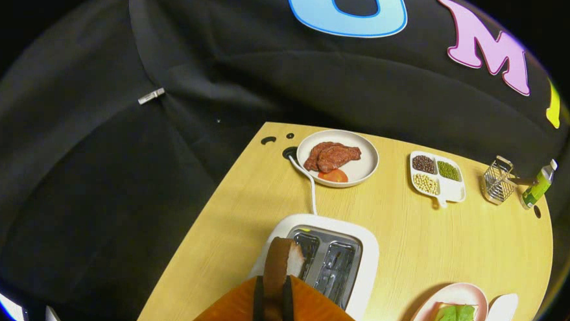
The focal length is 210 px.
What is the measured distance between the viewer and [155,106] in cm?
64.9

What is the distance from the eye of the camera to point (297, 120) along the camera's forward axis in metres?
0.720

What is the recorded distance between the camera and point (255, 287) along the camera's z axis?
109 millimetres

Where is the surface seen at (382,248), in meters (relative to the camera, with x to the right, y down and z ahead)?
(0.186, 0.177, 0.333)

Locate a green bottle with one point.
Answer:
[538,186]

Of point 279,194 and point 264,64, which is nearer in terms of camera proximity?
point 279,194

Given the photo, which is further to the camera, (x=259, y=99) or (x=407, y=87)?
(x=259, y=99)

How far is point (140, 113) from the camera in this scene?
0.596 m

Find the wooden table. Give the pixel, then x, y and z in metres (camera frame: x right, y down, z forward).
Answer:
(428, 242), at (0.292, 0.169, 0.323)

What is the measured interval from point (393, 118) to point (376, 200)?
1.029 feet

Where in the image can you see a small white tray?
(500, 317)

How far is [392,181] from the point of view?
0.459m

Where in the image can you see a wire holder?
(498, 180)

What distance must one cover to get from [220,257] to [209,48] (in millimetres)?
681

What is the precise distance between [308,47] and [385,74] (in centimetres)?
21.7

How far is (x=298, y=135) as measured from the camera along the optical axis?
2.082ft

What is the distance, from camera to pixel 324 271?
0.577ft

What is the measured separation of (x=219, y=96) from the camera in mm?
706

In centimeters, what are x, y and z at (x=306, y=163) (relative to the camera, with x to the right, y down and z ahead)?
(5.2, 0.6, 51.4)

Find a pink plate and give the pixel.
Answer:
(464, 291)

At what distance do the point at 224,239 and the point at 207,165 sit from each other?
567mm

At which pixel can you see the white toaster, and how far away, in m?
(366,261), 0.175 m

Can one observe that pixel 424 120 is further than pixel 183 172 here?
No
